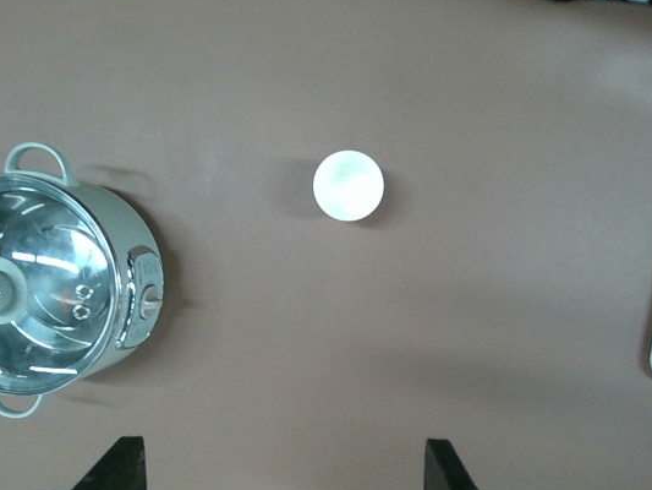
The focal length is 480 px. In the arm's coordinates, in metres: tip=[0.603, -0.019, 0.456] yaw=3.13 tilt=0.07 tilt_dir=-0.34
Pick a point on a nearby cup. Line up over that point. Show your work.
Nearby cup: at (348, 183)
Spot straight below the gripper: (329, 308)
Gap right in the image: about 0.026 m
Gap up in the image: about 0.151 m
Image right, in the arm's axes = (cos(yaw), sin(yaw)) = (cos(3.13), sin(3.13)) = (-1.000, 0.012)
Image up, in the arm's axes = (-sin(yaw), cos(yaw)) = (-0.012, -1.000)
Move = gap right * image right + gap up * image up = 0.026 * (-1.000, 0.012) + 0.151 * (-0.012, -1.000) = (-0.028, -0.151) m
Target = tip + move = (0.603, -0.019) + (-0.028, -0.151) = (0.575, -0.170) m
Distance to move = sqrt((-0.028)^2 + (-0.151)^2) = 0.154 m
Lined up before moving (within 0.02 m)? 0.154 >= 0.02, so no
